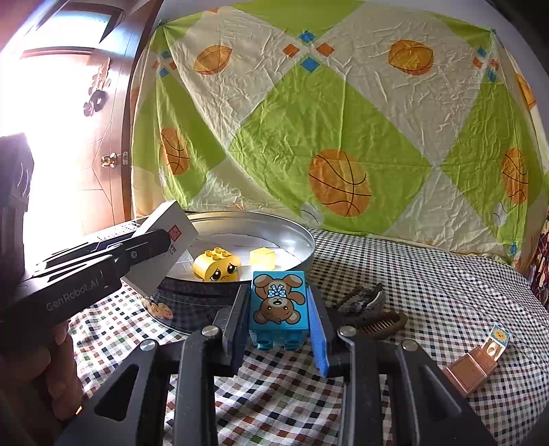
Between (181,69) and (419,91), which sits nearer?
(419,91)

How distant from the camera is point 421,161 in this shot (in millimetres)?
391

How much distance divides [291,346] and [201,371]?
0.068 m

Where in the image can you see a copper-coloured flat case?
(474,367)

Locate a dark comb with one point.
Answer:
[377, 324]

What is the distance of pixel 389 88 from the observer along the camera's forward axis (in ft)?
1.177

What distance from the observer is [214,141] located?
0.561 m

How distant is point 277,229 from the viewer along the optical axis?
0.391m

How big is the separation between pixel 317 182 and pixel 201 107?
41.5 cm

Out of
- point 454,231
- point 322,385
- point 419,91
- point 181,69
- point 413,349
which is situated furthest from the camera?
point 181,69

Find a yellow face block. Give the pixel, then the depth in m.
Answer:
(218, 264), 0.266 m

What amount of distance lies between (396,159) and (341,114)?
165 mm

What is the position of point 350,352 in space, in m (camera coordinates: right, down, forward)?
(0.027, 0.042, 0.065)

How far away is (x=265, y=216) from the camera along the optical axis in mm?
401

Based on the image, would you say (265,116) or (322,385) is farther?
(265,116)

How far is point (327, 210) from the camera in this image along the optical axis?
0.519 meters

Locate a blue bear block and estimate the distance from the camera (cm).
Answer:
(278, 305), 10.9 cm

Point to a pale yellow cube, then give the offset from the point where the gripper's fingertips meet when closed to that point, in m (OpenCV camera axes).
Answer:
(263, 257), offset (-0.021, -0.005, 0.176)

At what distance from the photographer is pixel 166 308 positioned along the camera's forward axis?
183 millimetres

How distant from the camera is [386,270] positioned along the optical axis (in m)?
0.350

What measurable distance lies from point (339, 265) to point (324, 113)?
1.156 ft

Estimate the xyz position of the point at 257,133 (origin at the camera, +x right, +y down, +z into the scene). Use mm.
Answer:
(-51, -266, 499)
